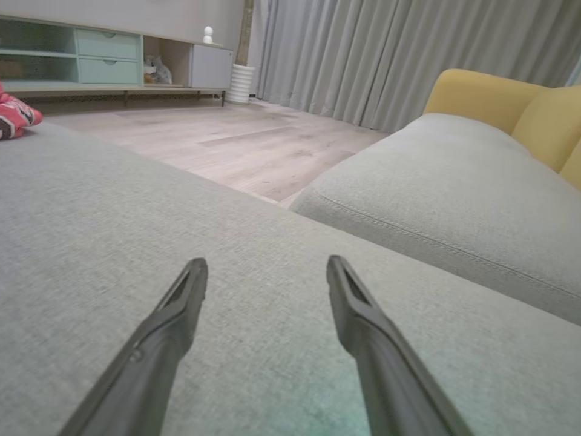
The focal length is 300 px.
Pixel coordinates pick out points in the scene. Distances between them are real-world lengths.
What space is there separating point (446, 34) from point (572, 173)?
2.440 m

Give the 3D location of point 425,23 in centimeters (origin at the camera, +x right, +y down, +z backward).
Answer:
(123.4, -178.5, -295.9)

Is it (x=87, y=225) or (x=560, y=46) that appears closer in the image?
(x=87, y=225)

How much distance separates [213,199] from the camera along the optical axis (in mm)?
253

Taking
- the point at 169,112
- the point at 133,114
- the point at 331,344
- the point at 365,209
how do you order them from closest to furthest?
the point at 331,344, the point at 365,209, the point at 133,114, the point at 169,112

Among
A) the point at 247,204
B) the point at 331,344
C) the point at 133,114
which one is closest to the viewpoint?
the point at 331,344

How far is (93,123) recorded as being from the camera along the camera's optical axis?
1683mm

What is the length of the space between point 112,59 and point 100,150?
1.987m

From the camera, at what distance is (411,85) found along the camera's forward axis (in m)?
3.150

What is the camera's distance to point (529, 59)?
272.8cm

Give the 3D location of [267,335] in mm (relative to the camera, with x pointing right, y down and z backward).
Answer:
(-10, 51, -125)

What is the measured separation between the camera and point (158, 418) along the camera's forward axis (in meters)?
0.061

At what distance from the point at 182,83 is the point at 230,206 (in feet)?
8.594

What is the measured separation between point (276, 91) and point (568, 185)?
11.234 ft

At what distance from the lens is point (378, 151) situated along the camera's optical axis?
669mm

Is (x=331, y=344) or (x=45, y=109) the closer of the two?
(x=331, y=344)

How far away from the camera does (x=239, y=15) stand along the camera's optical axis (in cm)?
310.6

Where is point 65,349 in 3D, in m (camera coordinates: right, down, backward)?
(-0.083, 0.048, -0.098)

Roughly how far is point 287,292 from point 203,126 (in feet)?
6.953

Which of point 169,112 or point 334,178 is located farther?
point 169,112

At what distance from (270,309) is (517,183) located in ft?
2.093

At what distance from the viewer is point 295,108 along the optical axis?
3700 mm

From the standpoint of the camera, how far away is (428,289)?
199 millimetres
